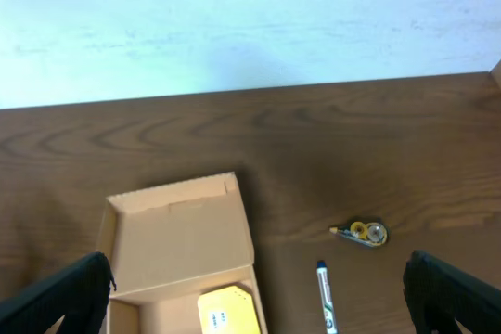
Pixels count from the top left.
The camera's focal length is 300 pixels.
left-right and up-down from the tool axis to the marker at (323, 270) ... 0.105 m right, then 0.276 m down
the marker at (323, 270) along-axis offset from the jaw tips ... 0.292 m
